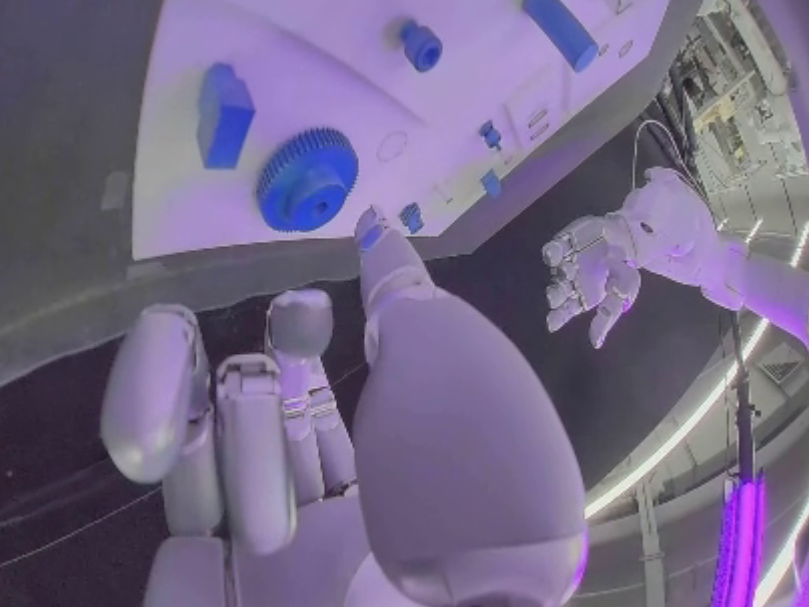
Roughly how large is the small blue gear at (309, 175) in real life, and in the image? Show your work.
Actual size: about 5.6 cm
Edge pixels: (274, 229), (338, 132)
Size in the image = sqrt((338 - 274)^2 + (229 - 132)^2) = 116 px
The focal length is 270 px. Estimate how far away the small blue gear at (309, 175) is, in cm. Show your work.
Depth = focal length * actual size / size in the image = 270 * 5.6 / 116 = 13.0 cm
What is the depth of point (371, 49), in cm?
8.1
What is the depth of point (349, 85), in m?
0.10
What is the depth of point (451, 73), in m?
0.11
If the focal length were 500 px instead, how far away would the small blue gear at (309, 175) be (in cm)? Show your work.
Depth = focal length * actual size / size in the image = 500 * 5.6 / 116 = 24.1 cm
